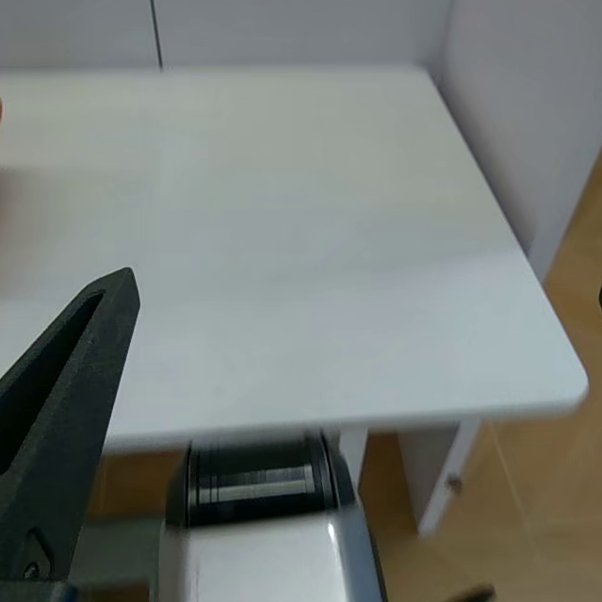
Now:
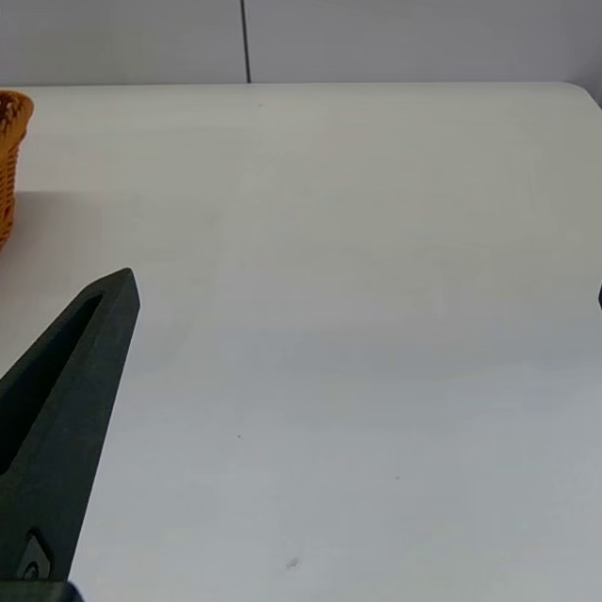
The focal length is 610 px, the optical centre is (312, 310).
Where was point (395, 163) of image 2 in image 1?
[280, 136]
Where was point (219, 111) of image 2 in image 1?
[142, 93]
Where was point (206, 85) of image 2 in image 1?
[128, 68]
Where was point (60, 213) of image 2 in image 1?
[30, 183]
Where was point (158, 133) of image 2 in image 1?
[94, 113]
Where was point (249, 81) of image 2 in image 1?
[161, 64]
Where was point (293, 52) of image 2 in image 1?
[198, 41]
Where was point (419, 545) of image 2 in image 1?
[288, 374]
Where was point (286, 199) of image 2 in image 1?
[200, 166]
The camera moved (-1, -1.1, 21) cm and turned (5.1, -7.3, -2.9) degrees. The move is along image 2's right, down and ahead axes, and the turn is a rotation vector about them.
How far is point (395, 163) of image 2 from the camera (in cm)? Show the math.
In image 1: (280, 136)
Lens distortion: small
With the camera's turn undone = (280, 136) rotated by (-5.1, 7.3, 2.9) degrees = (365, 194)
Parallax in y = 194 - 163 = 31 px
Pixels from centre = 194 - 310 = -116 px
Depth = (focal length * move down - pixels from centre * move ahead) / parallax = (610 * (-1.1) - (-116) * 21) / 31 = (-671 - (-2436)) / 31 = 1765 / 31 = 56.9 cm
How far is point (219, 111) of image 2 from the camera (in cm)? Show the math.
In image 1: (142, 93)
Lens distortion: small
With the camera's turn undone = (142, 93) rotated by (-5.1, 7.3, 2.9) degrees = (236, 151)
Parallax in y = 151 - 111 = 40 px
Pixels from centre = 151 - 310 = -159 px
Depth = (focal length * move down - pixels from centre * move ahead) / parallax = (610 * (-1.1) - (-159) * 21) / 40 = (-671 - (-3339)) / 40 = 2668 / 40 = 66.7 cm
